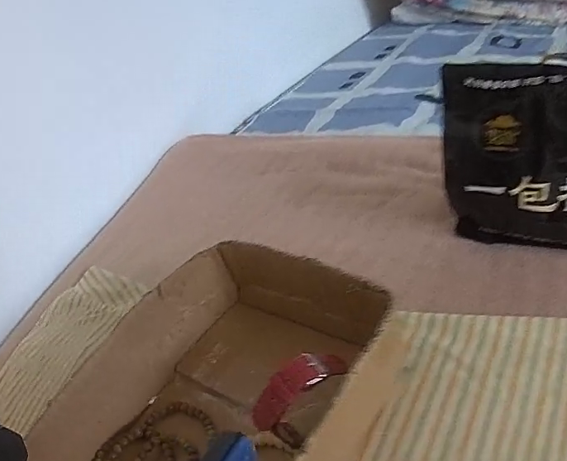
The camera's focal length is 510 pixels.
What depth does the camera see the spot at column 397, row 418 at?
Around 28.8cm
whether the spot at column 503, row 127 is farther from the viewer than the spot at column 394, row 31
No
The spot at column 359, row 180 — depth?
Around 52.9cm
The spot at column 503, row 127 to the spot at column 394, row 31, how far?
Around 82.1cm
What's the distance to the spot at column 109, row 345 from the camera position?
Around 33.7cm
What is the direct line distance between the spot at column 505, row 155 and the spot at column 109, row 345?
Around 31.8cm
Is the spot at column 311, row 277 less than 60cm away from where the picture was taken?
Yes
